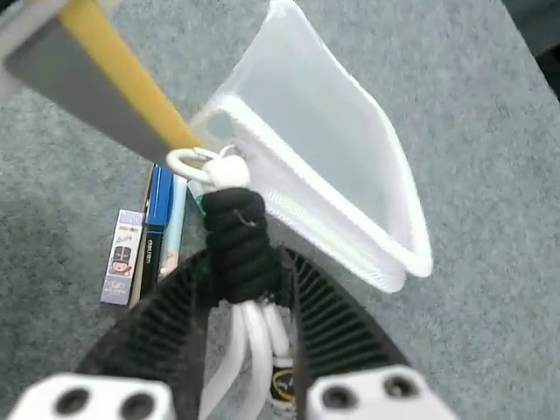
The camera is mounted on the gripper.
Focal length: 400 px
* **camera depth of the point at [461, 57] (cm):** 38.0
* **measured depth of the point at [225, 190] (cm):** 12.2
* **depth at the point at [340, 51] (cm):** 34.0
